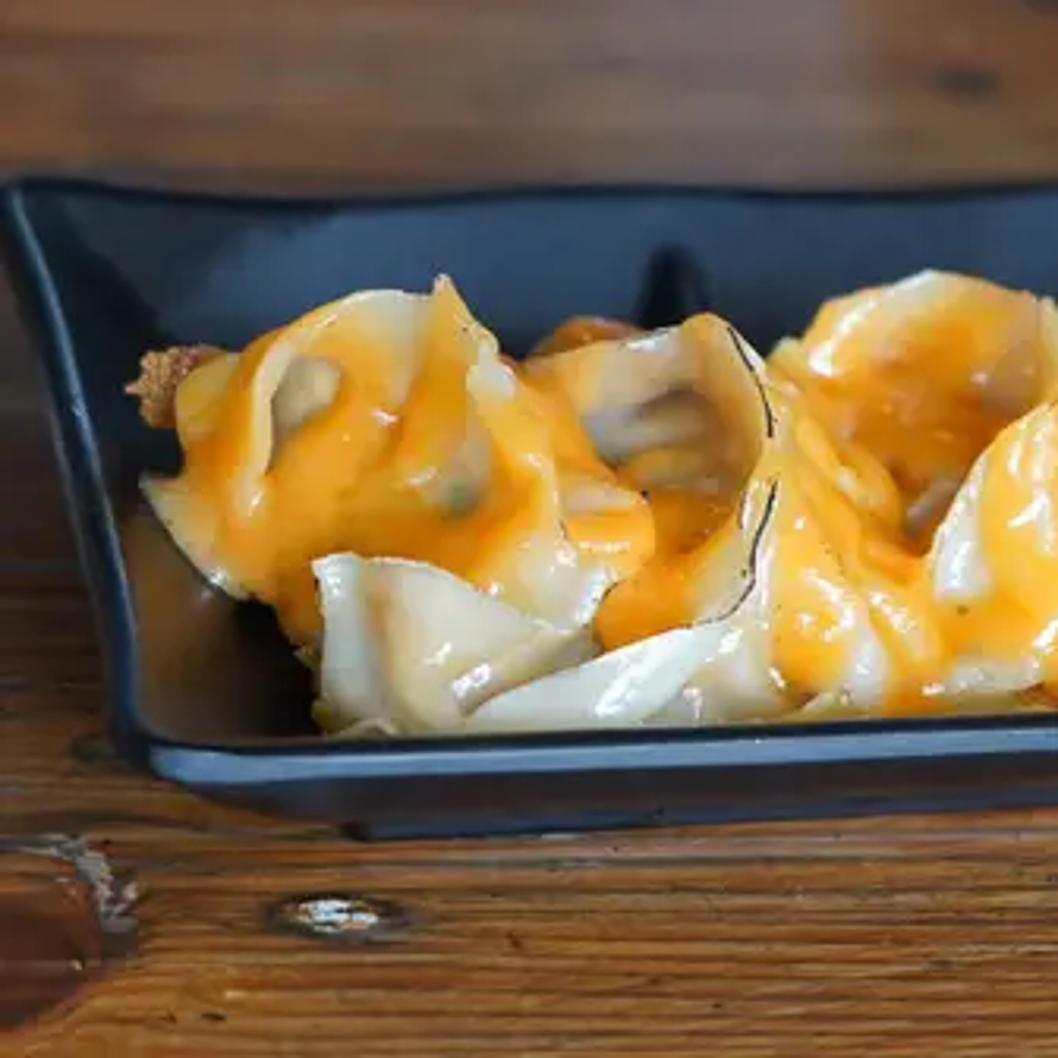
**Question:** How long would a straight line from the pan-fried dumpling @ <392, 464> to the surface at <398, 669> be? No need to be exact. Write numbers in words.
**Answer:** three centimetres

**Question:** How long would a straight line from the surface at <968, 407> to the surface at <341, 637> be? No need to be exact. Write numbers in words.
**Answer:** nine centimetres

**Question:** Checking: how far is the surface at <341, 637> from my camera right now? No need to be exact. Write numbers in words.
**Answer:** thirty-eight centimetres

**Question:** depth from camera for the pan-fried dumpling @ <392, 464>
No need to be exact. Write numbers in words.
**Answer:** forty centimetres

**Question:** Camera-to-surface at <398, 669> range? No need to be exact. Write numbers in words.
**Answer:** thirty-eight centimetres

